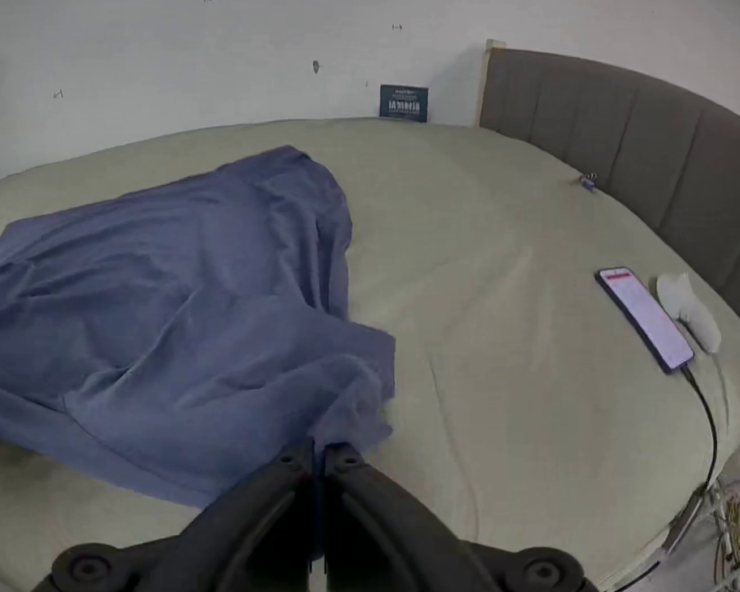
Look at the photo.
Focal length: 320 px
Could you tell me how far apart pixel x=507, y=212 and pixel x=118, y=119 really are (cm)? 123.3 centimetres
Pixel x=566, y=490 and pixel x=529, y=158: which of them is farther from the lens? Pixel x=529, y=158
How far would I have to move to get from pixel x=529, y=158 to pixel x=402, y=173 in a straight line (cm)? 34.2 centimetres
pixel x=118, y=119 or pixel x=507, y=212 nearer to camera Pixel x=507, y=212
